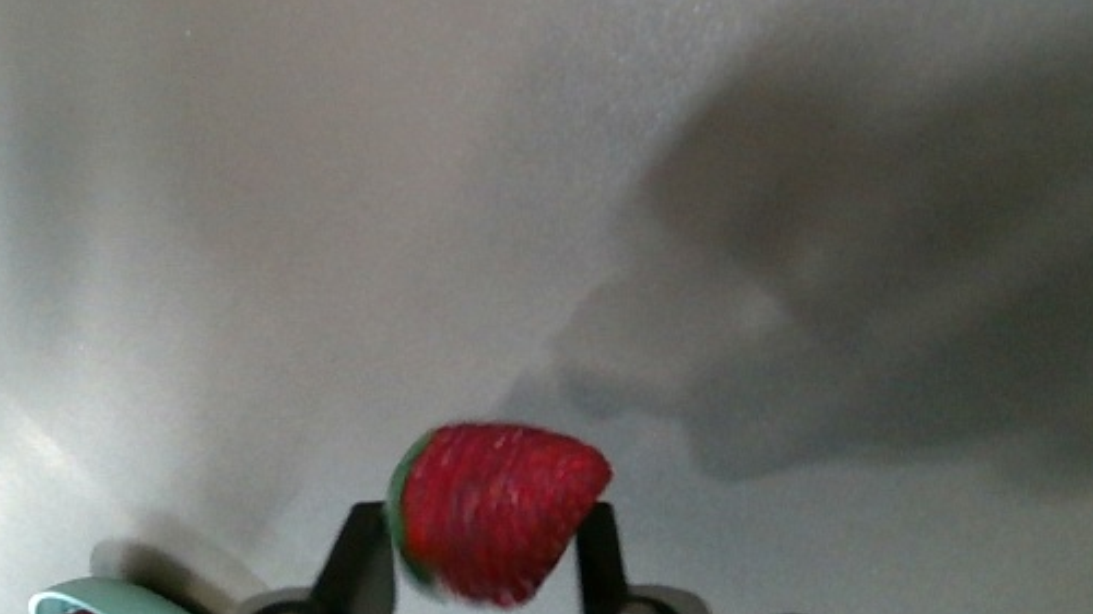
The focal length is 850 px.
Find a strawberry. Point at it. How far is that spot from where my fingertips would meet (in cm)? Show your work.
Where the fingertips would meet: pixel (481, 547), depth ≈ 16.4 cm
Strawberry: pixel (490, 499), depth ≈ 13.9 cm
Forward = object depth - fingertip depth = 13.9 - 16.4 = -2.5 cm
Right of the fingertips ≈ 0.3 cm
Down from the fingertips ≈ -1.7 cm
Distance = √(forward² + right² + down²) = √((-2.5)² + 0.3² + (-1.7)²) = 3.0 cm
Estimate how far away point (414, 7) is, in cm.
15.2
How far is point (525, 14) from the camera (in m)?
0.141
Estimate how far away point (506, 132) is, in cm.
15.4
